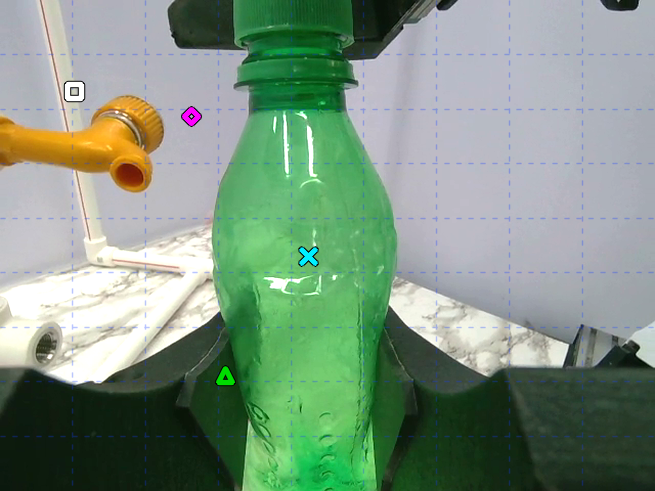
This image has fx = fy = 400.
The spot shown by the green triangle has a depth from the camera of 7.5 cm.
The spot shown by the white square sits 57.9 cm from the camera.
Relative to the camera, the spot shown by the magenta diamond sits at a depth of 78.1 cm.
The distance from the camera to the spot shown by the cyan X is 9.2 cm.
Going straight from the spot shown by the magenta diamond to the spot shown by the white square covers 22.8 cm.
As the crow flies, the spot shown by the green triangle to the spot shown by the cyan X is 3.1 cm.
